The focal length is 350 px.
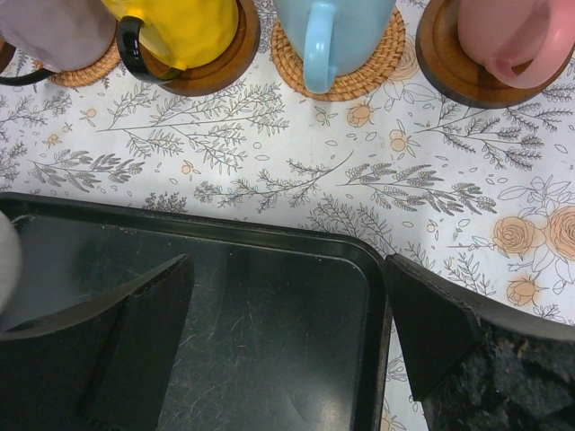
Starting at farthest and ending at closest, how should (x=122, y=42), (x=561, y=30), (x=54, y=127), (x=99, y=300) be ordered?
1. (x=54, y=127)
2. (x=122, y=42)
3. (x=561, y=30)
4. (x=99, y=300)

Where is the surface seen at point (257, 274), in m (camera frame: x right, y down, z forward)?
(-0.025, 0.041, 0.267)

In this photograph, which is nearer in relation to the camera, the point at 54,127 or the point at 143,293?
the point at 143,293

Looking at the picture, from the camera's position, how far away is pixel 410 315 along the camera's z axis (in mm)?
119

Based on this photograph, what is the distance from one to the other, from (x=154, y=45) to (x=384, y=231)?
0.216 meters

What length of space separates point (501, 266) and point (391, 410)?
0.417 feet

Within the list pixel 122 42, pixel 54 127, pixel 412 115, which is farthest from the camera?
pixel 54 127

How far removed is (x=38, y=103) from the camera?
0.317 m

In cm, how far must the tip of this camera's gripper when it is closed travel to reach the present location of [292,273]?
11.6

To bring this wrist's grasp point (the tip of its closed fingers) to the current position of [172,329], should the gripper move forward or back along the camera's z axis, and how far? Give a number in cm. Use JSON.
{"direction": "back", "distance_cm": 2.5}

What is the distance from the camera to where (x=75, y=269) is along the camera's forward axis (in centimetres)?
28.8

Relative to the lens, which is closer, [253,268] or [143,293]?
[143,293]

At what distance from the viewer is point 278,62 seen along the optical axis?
0.936 feet

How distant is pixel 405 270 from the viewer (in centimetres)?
12.4

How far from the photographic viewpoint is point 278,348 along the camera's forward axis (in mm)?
257

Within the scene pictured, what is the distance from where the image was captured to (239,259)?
0.270m

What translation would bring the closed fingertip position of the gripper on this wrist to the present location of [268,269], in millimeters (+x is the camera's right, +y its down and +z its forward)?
(-16, 19, 117)

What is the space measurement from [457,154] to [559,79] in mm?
93

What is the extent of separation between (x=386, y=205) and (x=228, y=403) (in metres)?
0.187

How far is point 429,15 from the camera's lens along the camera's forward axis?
0.875ft

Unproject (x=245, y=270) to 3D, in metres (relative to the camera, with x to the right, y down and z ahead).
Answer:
(-0.034, 0.039, 0.268)

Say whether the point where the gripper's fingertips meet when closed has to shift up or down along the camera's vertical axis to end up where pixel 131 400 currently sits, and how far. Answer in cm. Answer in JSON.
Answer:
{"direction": "down", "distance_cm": 2.9}

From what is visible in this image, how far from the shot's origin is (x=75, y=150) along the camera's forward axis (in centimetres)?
30.5

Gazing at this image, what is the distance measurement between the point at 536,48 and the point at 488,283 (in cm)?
15.4

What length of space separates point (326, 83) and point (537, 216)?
179mm

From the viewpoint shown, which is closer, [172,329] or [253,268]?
[172,329]

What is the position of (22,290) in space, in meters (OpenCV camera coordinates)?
(-0.225, 0.060, 0.292)
